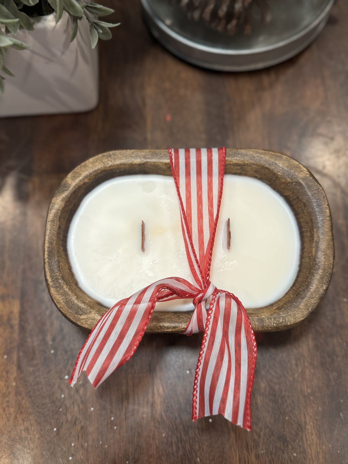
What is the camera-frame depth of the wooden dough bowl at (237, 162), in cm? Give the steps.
Opposite edges: (45, 240), (334, 240)
Physical size across the view ≈ 27.0 cm
Size in the image = 334 - 45 = 289 px
Focal length ≈ 400 px
Distance = focal length × physical size / size in the image = 400 × 27.0 / 289 = 37.4 cm
